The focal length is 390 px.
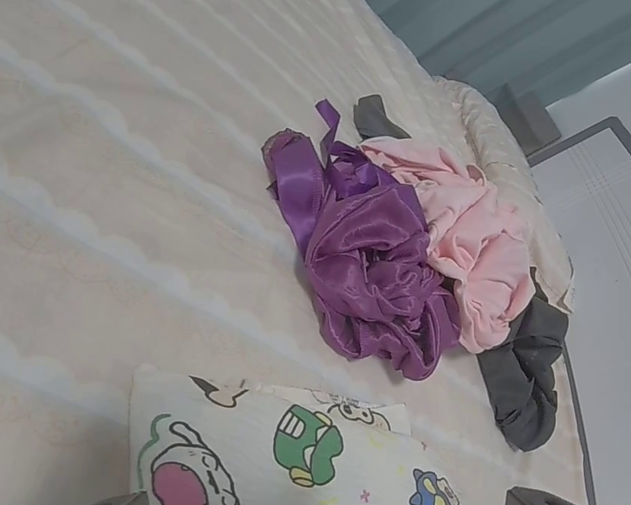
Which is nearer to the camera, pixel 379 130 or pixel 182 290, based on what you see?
pixel 182 290

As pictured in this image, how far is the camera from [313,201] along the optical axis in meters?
0.317

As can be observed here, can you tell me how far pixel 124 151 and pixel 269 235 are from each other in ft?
0.379

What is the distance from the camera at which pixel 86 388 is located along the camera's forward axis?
15.7 cm

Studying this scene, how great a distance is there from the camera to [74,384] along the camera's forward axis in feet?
0.504

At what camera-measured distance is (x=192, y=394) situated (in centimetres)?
17.7

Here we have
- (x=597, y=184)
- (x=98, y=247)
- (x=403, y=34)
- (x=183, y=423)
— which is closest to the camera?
(x=183, y=423)

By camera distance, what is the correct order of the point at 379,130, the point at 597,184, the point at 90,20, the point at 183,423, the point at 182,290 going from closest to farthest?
the point at 183,423, the point at 182,290, the point at 90,20, the point at 379,130, the point at 597,184

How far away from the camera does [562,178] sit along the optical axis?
1.168 metres

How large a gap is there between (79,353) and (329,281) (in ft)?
0.563

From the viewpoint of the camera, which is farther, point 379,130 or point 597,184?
point 597,184

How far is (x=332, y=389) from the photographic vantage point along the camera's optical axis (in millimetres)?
268

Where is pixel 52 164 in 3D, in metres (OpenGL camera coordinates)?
(-0.141, 0.051, -0.190)

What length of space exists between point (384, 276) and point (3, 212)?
0.245 meters

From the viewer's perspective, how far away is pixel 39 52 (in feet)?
0.693

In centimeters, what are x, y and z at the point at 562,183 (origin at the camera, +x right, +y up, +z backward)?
(79.6, 24.1, -115.8)

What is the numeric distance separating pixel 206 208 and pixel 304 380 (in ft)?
0.432

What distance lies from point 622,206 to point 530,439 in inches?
34.22

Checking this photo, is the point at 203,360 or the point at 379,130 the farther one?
the point at 379,130

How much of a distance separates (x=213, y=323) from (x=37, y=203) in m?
0.115

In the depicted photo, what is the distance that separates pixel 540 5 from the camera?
1.197 meters

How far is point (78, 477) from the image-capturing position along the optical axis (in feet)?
0.446

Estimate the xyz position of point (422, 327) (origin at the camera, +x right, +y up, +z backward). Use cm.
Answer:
(9.2, -6.3, -33.0)
